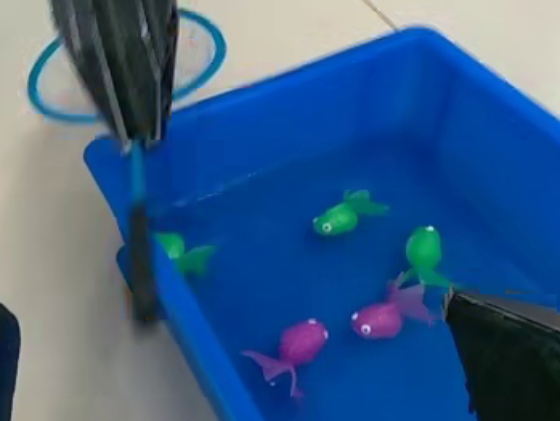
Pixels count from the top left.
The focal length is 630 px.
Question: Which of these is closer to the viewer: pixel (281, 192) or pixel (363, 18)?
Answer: pixel (281, 192)

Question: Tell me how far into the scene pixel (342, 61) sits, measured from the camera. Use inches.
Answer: 12.4

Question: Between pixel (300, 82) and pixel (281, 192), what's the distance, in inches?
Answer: 2.5

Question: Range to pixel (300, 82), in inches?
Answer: 12.0

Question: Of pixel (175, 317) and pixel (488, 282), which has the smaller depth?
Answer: pixel (175, 317)

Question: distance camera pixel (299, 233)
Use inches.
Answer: 12.9

